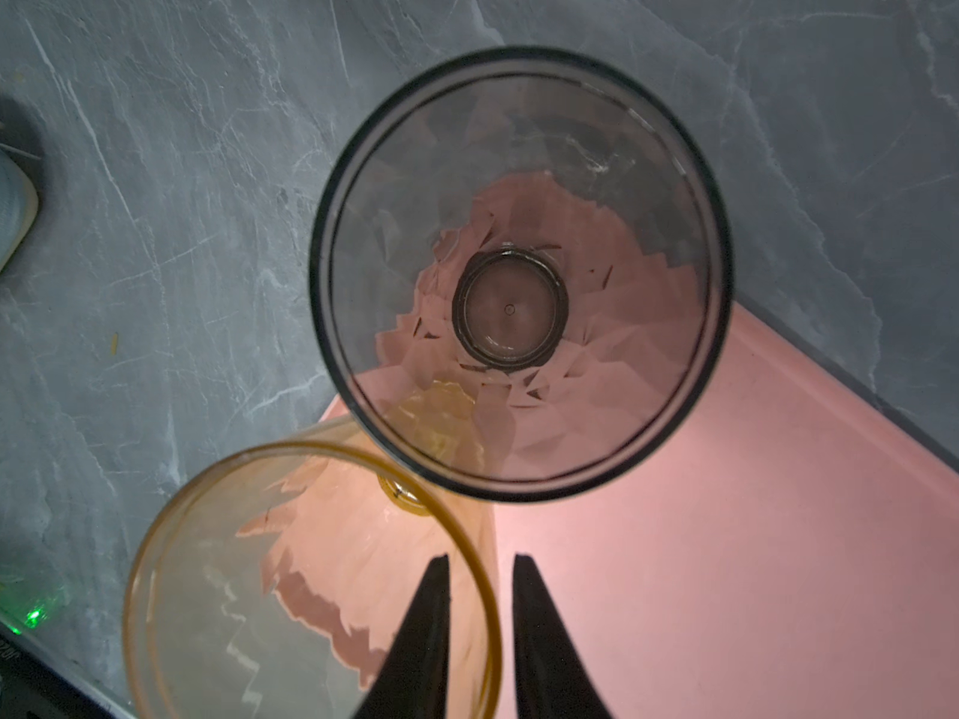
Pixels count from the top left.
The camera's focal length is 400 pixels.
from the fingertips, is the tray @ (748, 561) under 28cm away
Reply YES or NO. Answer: YES
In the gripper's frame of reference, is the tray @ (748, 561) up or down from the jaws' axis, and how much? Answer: 10.3cm down
